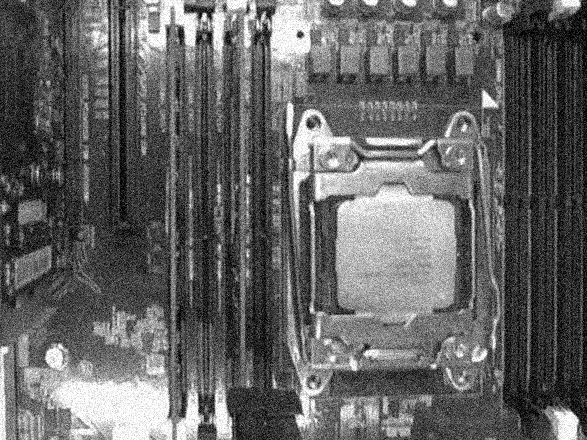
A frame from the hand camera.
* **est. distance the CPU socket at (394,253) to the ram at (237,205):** 0.06 metres
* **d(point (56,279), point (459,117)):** 0.16 metres
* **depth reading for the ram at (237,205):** 0.20 metres
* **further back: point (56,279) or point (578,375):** point (578,375)
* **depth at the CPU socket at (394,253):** 0.21 metres
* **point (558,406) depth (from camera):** 0.21 metres
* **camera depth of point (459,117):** 0.21 metres
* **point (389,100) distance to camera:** 0.21 metres
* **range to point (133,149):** 0.19 metres
